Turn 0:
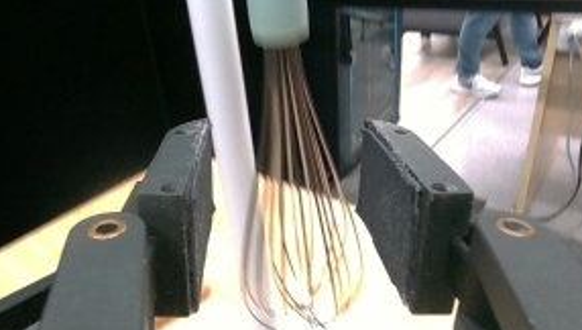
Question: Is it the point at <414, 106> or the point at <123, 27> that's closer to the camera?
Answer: point at <123, 27>

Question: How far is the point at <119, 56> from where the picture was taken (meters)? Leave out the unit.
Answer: 1.27

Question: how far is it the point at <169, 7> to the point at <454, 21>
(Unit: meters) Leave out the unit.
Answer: 2.30

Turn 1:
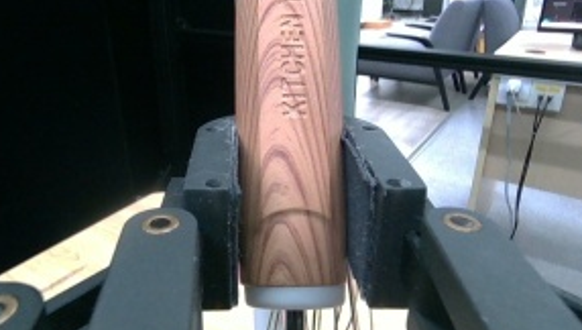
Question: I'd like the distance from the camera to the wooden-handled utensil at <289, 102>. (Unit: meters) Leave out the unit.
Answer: 0.09

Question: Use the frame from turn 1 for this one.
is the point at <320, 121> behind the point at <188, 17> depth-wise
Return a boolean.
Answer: false

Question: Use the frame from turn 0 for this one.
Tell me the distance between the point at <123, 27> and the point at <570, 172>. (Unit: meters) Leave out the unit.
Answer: 1.73

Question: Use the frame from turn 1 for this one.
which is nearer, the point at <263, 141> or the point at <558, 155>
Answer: point at <263, 141>

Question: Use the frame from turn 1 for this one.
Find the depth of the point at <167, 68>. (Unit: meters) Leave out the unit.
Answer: 1.44

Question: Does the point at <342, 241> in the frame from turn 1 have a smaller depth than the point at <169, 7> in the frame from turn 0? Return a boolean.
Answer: true

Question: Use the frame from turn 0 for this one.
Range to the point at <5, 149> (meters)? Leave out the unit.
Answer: 1.08

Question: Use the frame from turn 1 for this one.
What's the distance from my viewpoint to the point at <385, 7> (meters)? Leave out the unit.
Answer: 5.19

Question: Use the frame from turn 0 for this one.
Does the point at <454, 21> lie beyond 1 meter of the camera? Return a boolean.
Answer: true

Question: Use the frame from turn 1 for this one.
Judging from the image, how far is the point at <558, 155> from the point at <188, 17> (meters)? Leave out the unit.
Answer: 1.24

